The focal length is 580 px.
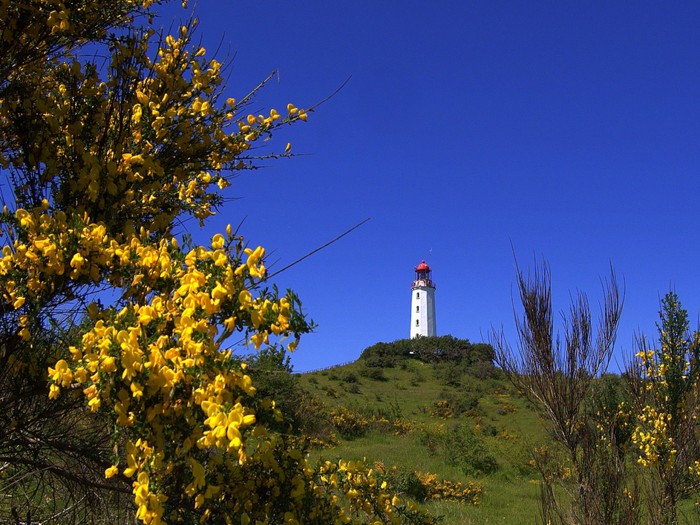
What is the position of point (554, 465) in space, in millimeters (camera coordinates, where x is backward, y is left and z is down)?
(-4914, -1860, 1851)

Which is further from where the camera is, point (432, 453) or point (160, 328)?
point (432, 453)

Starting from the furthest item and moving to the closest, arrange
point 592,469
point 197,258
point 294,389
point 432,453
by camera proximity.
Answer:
point 432,453 → point 294,389 → point 592,469 → point 197,258

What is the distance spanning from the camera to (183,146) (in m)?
3.61

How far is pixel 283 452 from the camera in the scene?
2778mm

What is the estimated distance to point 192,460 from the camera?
1.93 m

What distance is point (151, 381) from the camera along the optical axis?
1.93 metres

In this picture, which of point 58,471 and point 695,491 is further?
point 695,491

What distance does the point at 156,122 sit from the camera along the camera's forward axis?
11.3ft

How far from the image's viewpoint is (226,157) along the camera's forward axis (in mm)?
3797

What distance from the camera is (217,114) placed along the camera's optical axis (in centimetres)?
381

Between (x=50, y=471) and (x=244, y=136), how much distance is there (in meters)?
2.19

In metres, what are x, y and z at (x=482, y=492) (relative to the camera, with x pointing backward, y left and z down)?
(-15.64, -3.76, 6.56)

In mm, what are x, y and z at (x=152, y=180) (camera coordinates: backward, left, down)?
(-3345, 1007, -416)

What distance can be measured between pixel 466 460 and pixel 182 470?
1951 cm

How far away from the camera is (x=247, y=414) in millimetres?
1843

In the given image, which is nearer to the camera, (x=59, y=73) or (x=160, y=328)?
(x=160, y=328)

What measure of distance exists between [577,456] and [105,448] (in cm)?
346

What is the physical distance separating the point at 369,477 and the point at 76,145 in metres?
2.38

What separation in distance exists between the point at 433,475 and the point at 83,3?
14482 millimetres

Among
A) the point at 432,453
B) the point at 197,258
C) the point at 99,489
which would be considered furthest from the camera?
the point at 432,453

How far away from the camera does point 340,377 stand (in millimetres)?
41294

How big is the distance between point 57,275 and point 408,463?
17691 millimetres
